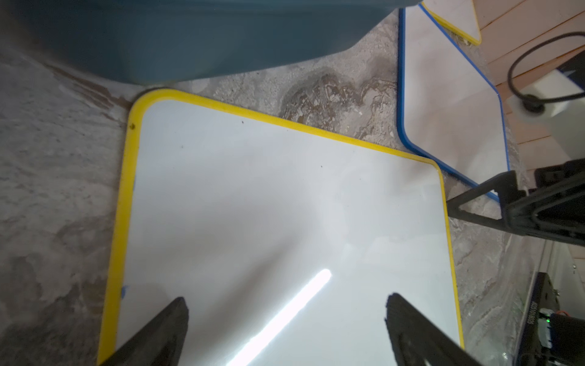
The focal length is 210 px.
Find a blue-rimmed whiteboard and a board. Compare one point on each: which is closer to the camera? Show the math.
Blue-rimmed whiteboard: pixel (449, 115), depth ≈ 28.2 cm
Board: pixel (279, 220), depth ≈ 13.9 cm
Comparison: 13.9 < 28.2
Closer to the camera: board
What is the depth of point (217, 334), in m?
0.112
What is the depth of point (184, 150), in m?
0.118
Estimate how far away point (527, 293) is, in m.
0.326
